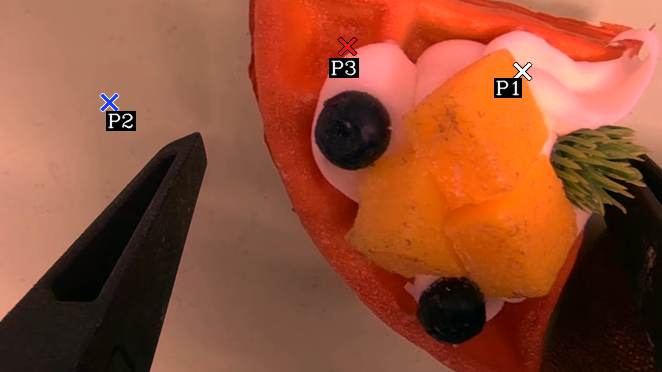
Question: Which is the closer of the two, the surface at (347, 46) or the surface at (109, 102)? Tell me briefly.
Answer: The surface at (347, 46) sits closer.

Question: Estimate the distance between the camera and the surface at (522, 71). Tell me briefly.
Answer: About 8.1 centimeters from the camera.

